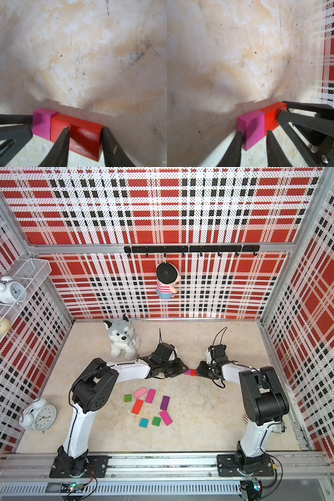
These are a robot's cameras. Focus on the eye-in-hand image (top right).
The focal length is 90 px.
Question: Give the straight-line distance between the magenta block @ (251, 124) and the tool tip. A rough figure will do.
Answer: 0.01 m.

